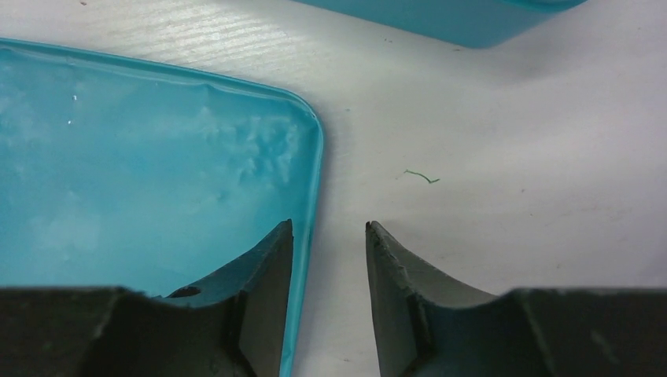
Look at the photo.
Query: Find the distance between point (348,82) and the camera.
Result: 15.4 centimeters
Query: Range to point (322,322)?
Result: 17.8 centimeters
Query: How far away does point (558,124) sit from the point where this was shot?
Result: 15.6 centimeters
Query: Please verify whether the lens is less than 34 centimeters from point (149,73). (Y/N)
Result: Y
